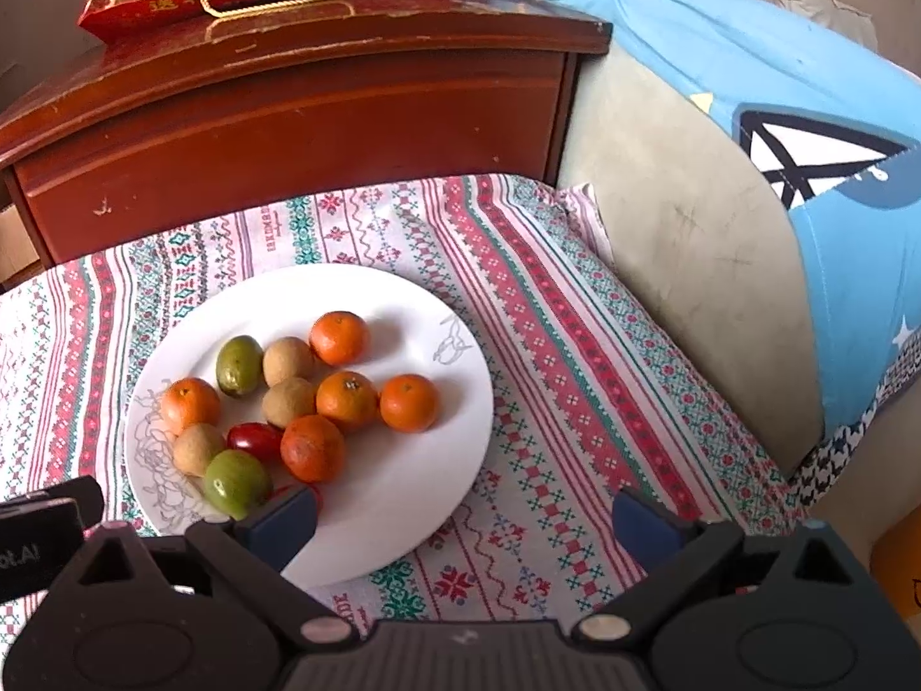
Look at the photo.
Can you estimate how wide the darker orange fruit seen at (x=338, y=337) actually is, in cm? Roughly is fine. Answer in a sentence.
My estimate is 3 centimetres.
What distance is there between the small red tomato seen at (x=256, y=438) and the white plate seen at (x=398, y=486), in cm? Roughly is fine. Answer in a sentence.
The distance is about 7 centimetres.
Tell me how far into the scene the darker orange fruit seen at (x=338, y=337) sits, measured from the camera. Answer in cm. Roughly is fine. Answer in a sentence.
The darker orange fruit seen at (x=338, y=337) sits about 25 centimetres away.
